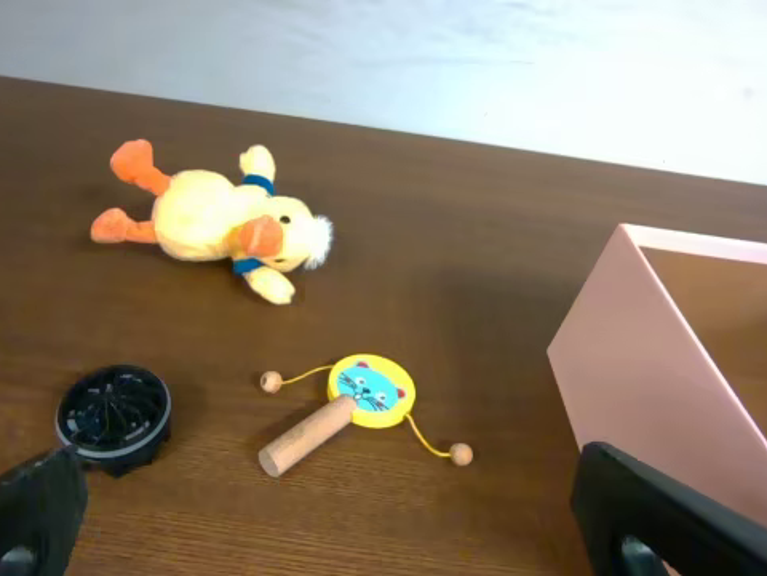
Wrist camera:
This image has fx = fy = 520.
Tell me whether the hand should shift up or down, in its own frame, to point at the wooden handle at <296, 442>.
down
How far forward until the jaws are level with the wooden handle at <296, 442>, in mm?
~122 millimeters
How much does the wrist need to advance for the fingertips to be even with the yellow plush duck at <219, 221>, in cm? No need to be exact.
~25 centimeters
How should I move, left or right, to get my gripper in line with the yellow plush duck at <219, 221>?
left
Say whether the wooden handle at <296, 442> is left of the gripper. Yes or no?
yes
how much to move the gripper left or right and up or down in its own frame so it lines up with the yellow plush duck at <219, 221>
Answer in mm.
73 millimeters to the left and 37 millimeters down
